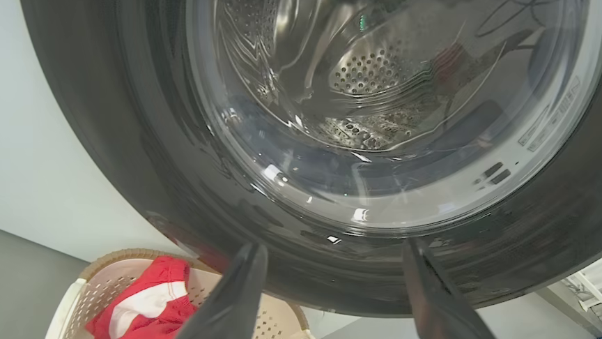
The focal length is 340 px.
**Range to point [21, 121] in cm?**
30.7 cm.

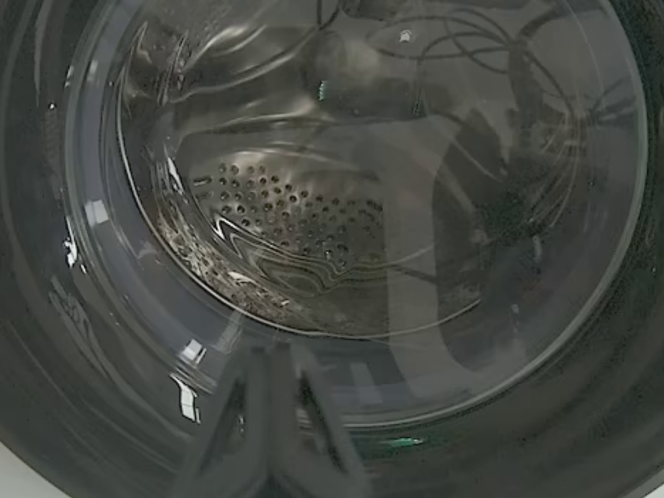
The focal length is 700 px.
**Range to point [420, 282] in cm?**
38.8 cm.

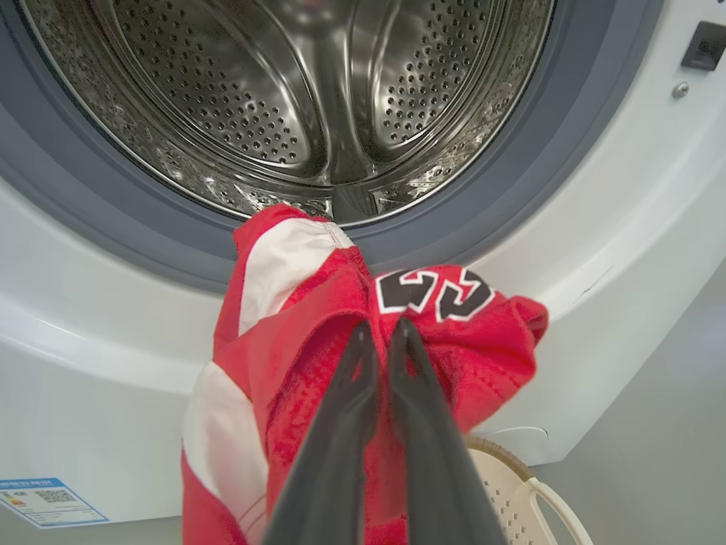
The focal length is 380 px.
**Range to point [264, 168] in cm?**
47.1 cm.

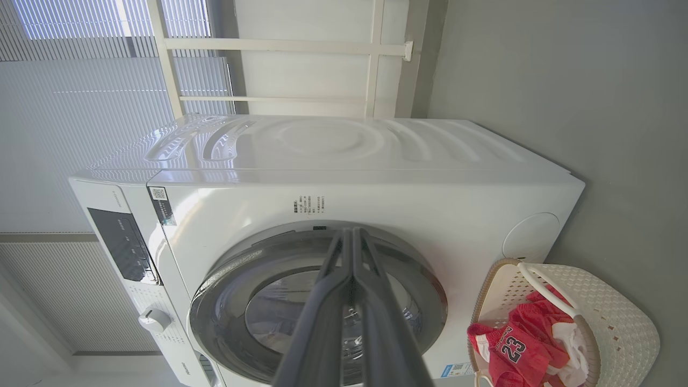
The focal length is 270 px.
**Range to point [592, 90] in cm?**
40.3 cm.

